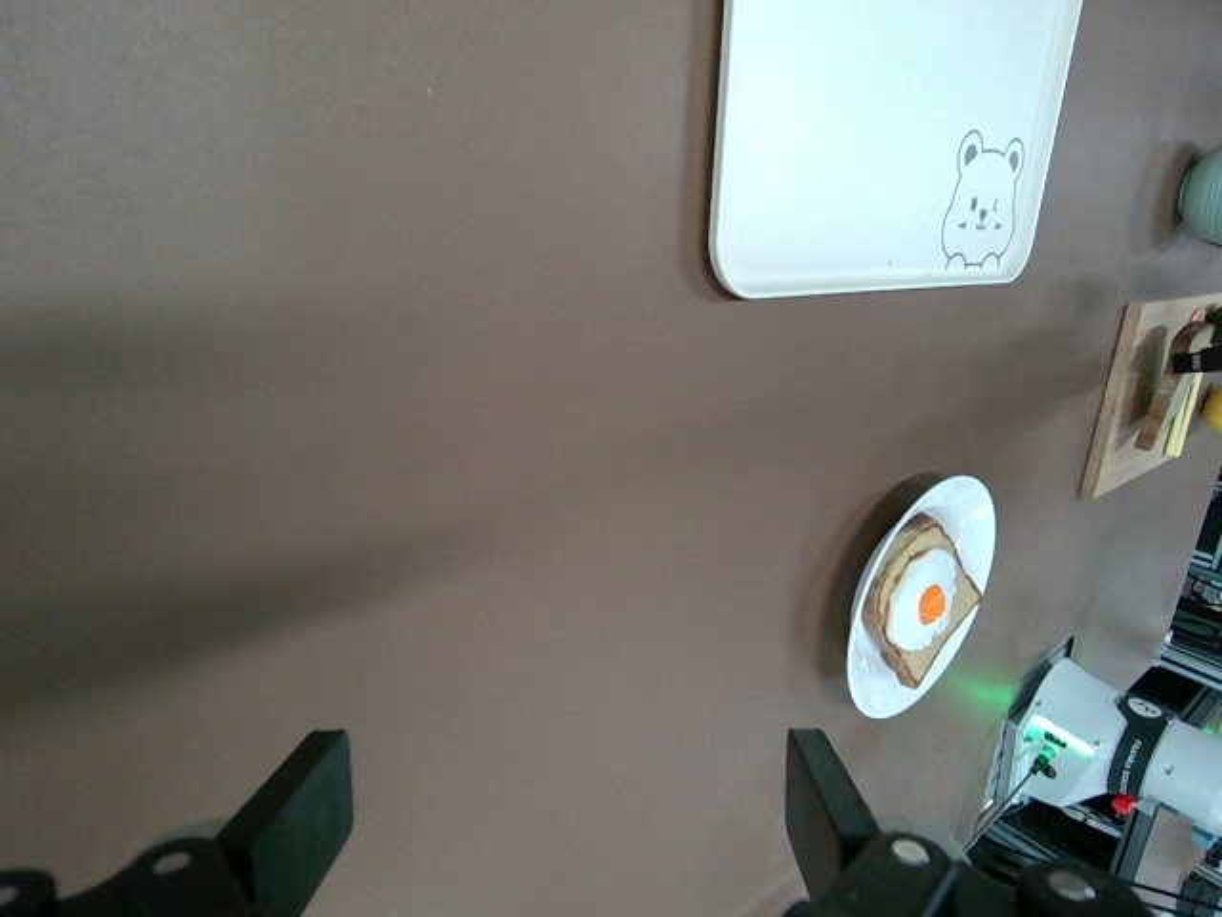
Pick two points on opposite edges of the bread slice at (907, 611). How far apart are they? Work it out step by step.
Real size ≈ 10.7 cm
Endpoints: (882, 647), (954, 546)
Size in the image = √((954 − 882)² + (647 − 546)²) = 124 px
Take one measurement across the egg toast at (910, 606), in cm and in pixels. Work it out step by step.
Real size ≈ 10.8 cm
Endpoints: (880, 648), (954, 546)
Size in the image = √((954 − 880)² + (648 − 546)²) = 126 px
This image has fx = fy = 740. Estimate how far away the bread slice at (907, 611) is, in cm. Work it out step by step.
Depth = focal length × real size ÷ size in the image = 740 × 10.7 ÷ 124 = 63.9 cm
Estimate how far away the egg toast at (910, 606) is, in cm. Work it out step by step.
Depth = focal length × real size ÷ size in the image = 740 × 10.8 ÷ 126 = 63.4 cm
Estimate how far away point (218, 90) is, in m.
0.243
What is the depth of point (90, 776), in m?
0.276
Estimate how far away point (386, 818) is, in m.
0.370
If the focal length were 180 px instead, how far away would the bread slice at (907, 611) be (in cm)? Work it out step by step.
Depth = focal length × real size ÷ size in the image = 180 × 10.7 ÷ 124 = 15.5 cm
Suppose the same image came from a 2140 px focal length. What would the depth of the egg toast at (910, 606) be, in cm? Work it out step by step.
Depth = focal length × real size ÷ size in the image = 2140 × 10.8 ÷ 126 = 183.4 cm
